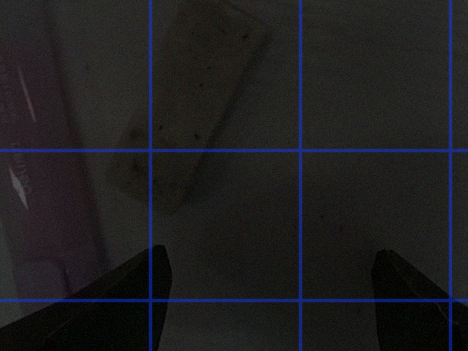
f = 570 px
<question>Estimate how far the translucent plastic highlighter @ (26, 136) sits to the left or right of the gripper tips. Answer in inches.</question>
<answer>left: 2.4</answer>
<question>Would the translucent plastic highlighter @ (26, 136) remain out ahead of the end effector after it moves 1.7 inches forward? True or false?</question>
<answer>false</answer>
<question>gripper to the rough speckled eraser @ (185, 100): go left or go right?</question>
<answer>left</answer>
